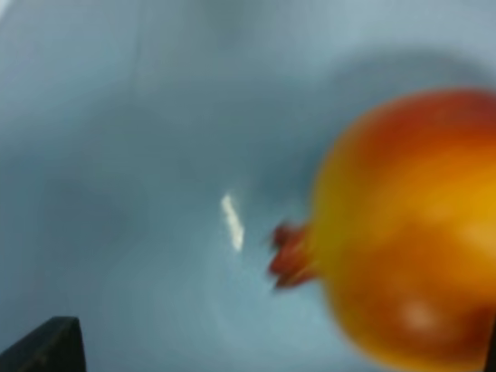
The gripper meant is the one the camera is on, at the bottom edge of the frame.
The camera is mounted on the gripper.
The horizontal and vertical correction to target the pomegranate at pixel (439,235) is 3.5 cm to the right and 2.1 cm up.
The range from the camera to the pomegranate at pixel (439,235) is 13.0 cm.
